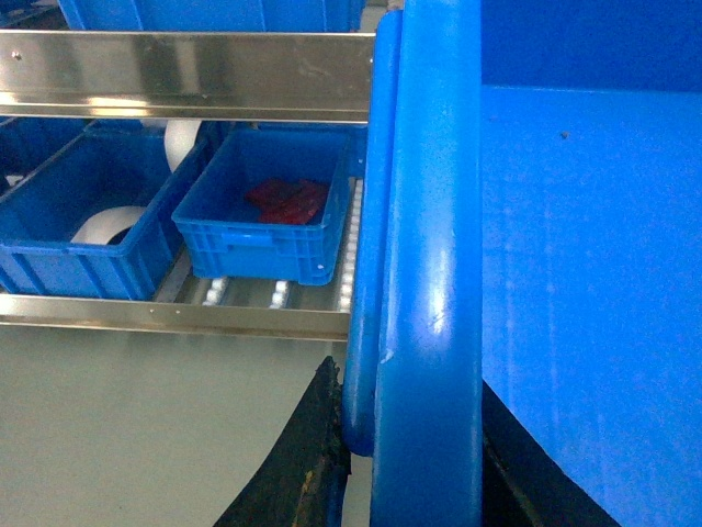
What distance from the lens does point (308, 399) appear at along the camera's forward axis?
3.33 inches

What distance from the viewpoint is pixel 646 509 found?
20.5 centimetres

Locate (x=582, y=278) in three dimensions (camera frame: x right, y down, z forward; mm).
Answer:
(118, 2, 237)

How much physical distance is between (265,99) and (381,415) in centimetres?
49.4

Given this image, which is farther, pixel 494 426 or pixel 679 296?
pixel 679 296

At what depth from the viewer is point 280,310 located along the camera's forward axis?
35.51 inches

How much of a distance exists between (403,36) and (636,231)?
0.717 ft

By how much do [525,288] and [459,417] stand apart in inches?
7.30

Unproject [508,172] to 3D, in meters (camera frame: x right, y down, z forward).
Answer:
(0.087, -0.061, 0.265)

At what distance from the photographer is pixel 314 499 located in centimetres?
6.7

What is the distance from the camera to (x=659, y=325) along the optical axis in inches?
9.23

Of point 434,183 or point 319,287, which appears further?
point 319,287

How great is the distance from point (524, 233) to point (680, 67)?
0.148 meters

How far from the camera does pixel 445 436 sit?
0.066 meters

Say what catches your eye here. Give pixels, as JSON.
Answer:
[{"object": "small bin", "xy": [264, 220]}]

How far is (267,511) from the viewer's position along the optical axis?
6.1 centimetres

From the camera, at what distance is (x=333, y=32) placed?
44.0 centimetres

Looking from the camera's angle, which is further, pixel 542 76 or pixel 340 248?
pixel 340 248
